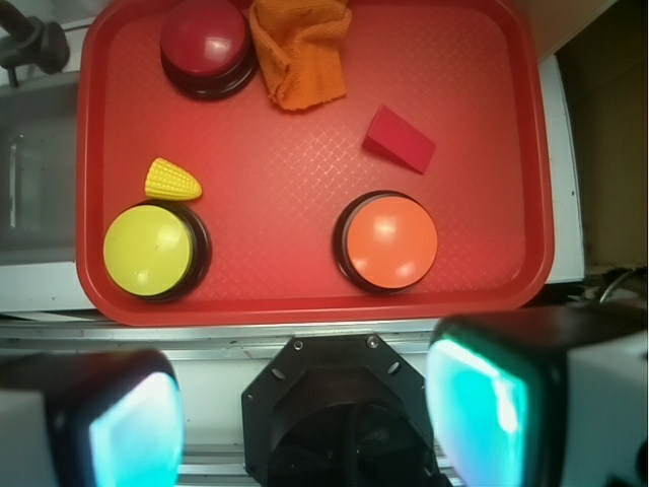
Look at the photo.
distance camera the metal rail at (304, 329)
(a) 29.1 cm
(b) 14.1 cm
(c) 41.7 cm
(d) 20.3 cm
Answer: a
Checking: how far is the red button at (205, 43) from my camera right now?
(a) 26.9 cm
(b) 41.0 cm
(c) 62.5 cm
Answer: a
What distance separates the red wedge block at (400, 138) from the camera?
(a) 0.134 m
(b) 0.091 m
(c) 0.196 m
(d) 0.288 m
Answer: d
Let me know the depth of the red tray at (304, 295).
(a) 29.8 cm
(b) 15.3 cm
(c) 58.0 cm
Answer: a
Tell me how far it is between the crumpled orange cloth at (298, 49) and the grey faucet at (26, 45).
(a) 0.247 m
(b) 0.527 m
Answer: a
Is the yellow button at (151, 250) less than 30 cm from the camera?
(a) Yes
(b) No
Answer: a
